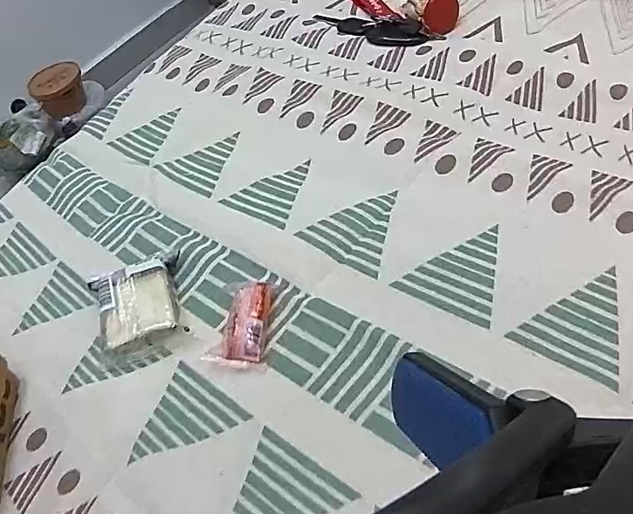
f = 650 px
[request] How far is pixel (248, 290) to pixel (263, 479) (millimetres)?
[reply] 123 millimetres
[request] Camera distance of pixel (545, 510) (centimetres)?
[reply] 6.5 centimetres
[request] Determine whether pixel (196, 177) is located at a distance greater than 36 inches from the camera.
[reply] no
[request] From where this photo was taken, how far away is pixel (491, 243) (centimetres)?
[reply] 39.3 centimetres
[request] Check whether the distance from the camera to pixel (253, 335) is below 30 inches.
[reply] yes
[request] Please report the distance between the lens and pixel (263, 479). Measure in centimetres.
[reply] 32.8 centimetres
